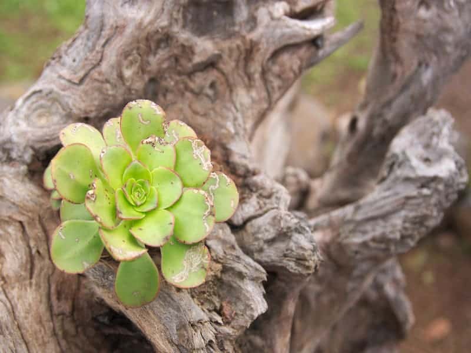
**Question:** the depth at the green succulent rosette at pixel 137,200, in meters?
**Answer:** The depth is 0.482 m.

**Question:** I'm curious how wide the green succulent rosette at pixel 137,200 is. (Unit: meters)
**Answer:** About 0.122 m, judging by the image.

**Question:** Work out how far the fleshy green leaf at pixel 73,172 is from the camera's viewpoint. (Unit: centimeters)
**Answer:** That's 47.4 cm.

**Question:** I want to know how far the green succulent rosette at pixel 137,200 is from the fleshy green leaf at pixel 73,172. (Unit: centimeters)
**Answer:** approx 4.3 cm

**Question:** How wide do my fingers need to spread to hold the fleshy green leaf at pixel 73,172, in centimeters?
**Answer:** Best guess: 3.6 cm.

